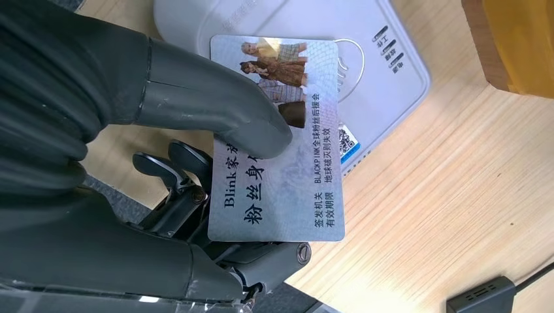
| pixel x=505, y=33 depth | 19 cm |
| line length pixel x=505, y=33 to pixel x=149, y=27 | 23 cm |
| pixel x=149, y=27 depth value | 17 cm |
